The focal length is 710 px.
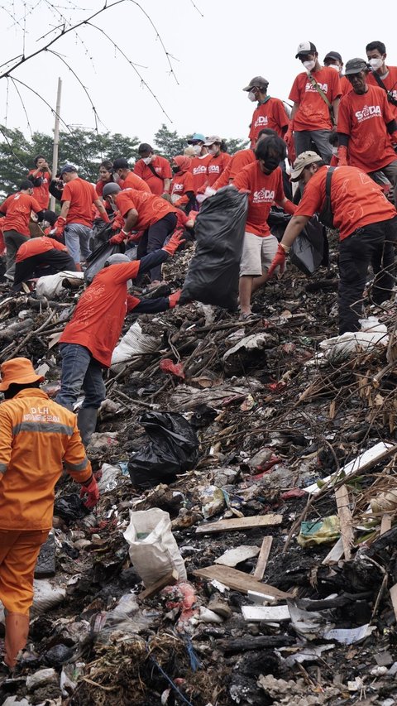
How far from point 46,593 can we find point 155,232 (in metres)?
5.62

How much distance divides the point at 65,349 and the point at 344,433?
8.00ft

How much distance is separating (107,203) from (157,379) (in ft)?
19.6

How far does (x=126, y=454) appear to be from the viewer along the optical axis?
5941 millimetres

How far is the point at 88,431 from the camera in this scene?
6.16m

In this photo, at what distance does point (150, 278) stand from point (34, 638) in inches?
263

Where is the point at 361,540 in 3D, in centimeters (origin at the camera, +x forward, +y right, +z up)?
(347, 79, -91)

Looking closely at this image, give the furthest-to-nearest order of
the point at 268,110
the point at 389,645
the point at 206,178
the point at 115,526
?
1. the point at 206,178
2. the point at 268,110
3. the point at 115,526
4. the point at 389,645

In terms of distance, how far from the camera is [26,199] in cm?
1188

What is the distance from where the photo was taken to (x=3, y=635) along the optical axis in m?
4.10

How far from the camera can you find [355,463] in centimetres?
408

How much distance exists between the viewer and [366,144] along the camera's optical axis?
7.22m

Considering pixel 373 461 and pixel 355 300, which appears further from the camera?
pixel 355 300

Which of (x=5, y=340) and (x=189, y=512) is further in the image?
(x=5, y=340)

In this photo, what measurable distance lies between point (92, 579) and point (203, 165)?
8.03 meters

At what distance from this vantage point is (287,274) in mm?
8586

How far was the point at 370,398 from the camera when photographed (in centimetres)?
469

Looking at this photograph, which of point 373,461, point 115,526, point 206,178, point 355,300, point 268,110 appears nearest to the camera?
point 373,461

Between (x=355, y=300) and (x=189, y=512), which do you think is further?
(x=355, y=300)

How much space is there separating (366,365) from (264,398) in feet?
3.52

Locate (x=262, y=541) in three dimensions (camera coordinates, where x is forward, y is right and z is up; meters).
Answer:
(4.01, 0.36, -1.06)

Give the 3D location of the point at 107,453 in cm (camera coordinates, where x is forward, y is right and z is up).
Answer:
(606, -77, -86)

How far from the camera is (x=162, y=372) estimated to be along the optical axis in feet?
23.9
